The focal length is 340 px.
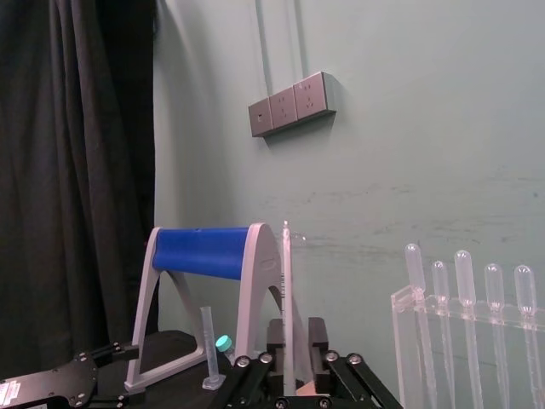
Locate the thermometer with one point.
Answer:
(287, 289)

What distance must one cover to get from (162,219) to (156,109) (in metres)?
0.460

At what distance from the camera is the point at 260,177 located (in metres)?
0.972

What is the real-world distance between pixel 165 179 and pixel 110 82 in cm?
48.8

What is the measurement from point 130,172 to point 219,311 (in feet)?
1.835

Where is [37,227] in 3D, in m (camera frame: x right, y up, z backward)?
(-0.740, -0.056, -1.033)

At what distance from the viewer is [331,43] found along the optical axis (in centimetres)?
75.2

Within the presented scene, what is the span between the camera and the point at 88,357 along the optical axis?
0.418 m

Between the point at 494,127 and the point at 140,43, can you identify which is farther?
the point at 140,43

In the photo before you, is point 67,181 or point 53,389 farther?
point 67,181

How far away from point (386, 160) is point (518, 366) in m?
0.417

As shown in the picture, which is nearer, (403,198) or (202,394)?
(202,394)

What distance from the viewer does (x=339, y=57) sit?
0.741 m

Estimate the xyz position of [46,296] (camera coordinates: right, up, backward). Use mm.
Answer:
(-710, -269, -1028)

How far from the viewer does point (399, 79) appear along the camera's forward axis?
650 mm

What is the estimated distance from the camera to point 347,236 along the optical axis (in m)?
0.773

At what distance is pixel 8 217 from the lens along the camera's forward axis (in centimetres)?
102.2

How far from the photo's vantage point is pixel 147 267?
59.4 cm
